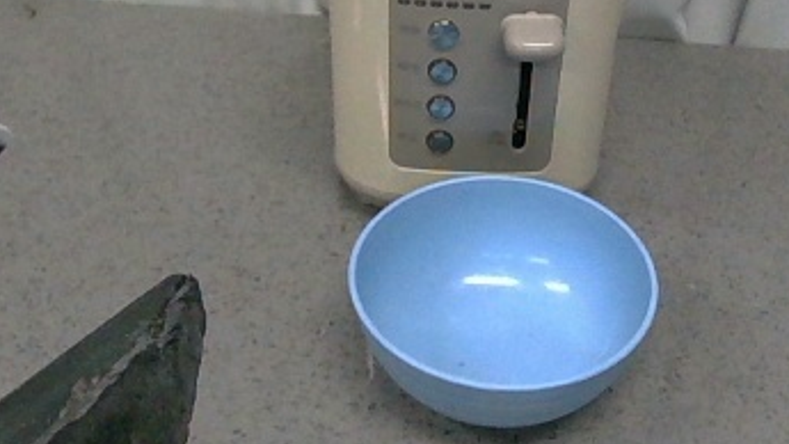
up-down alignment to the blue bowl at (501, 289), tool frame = 23 cm down
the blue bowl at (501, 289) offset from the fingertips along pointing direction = 29 cm
